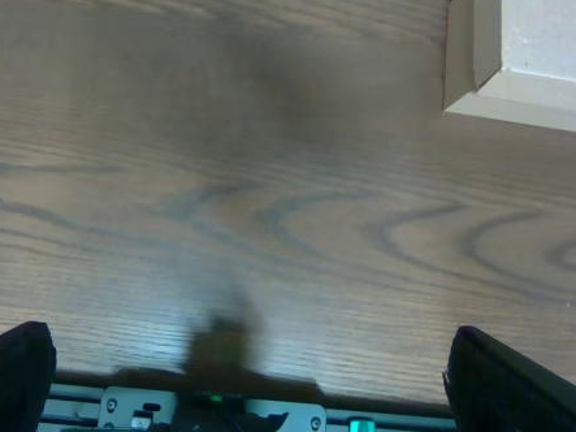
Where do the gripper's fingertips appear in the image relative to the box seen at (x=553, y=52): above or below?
Below
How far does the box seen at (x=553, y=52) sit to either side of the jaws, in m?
0.265 metres to the right
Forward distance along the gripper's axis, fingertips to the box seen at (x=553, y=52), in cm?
Roughly 31.0 centimetres
